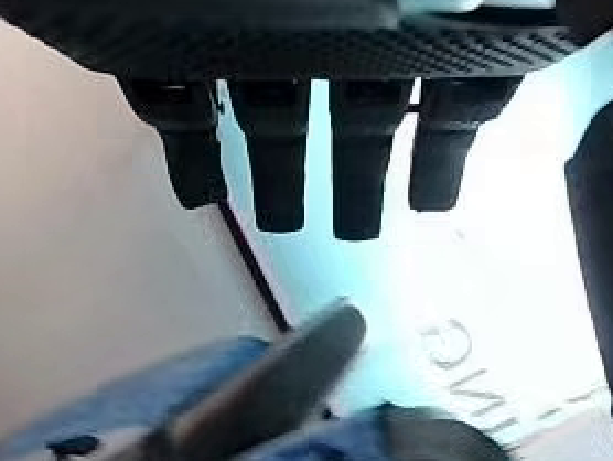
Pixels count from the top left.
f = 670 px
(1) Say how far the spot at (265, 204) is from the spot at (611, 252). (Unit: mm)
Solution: approximately 107 mm
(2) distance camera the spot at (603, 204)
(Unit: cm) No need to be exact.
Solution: approximately 7 cm
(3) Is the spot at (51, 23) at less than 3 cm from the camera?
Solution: no
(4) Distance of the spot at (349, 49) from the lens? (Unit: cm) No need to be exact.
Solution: approximately 8 cm
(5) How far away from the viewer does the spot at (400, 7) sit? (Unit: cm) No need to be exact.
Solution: approximately 6 cm
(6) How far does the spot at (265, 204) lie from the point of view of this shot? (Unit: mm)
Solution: approximately 166 mm
